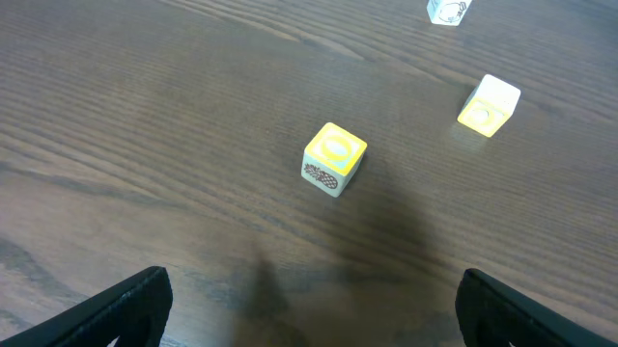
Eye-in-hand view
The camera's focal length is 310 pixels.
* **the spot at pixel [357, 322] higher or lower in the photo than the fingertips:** lower
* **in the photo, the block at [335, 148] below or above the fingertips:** above
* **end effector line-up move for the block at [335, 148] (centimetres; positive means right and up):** +1.5, +0.2
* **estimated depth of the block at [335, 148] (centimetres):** 19.2
